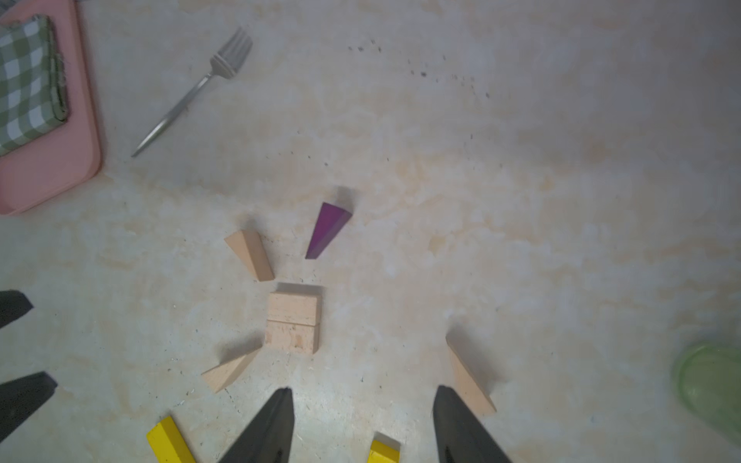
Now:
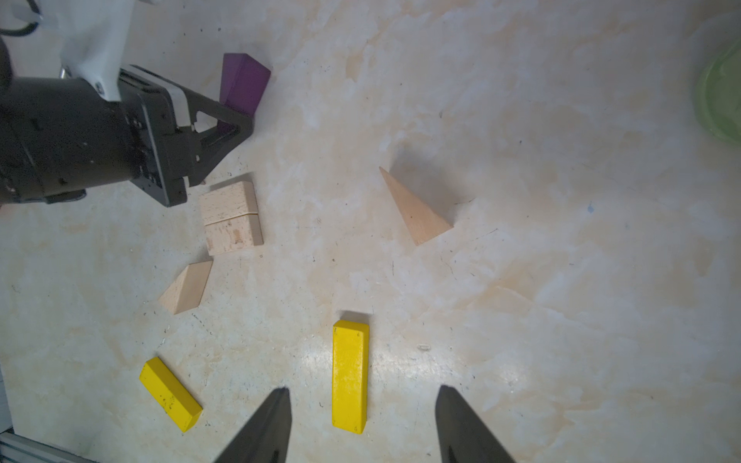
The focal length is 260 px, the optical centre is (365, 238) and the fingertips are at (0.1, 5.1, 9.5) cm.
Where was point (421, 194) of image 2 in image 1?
[468, 363]
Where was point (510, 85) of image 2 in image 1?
[552, 309]
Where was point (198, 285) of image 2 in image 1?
[243, 367]
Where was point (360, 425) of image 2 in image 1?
out of view
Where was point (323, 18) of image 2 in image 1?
[420, 199]
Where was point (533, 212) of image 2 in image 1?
[551, 407]
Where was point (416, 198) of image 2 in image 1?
[462, 366]
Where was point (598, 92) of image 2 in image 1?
[611, 340]
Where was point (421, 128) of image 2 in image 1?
[479, 312]
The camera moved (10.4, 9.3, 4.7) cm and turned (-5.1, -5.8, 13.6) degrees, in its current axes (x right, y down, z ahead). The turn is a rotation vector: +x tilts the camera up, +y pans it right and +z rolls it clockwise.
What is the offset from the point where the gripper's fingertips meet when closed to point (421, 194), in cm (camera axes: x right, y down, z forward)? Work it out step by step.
Match in image 1: (468, 363)
Lens distortion: small, but non-square pixels can throw off triangulation
Depth by eye ≈ 20.3 cm
Right of the camera ≈ 4.4 cm
Down from the camera ≈ -3.2 cm
Offset = (right, down, depth) − fingertips = (4.4, -3.2, 20.3) − (0.1, 5.1, 9.5) = (4.3, -8.3, 10.8) cm
Between the fingers? no
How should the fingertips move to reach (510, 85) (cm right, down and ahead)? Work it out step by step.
Match in image 1: (552, 309)
Lens distortion: small, but non-square pixels can throw off triangulation
Depth by eye ≈ 17.6 cm
Right of the camera ≈ 9.8 cm
Down from the camera ≈ -9.7 cm
Offset = (right, down, depth) − fingertips = (9.8, -9.7, 17.6) − (0.1, 5.1, 9.5) = (9.7, -14.8, 8.1) cm
Between the fingers? no
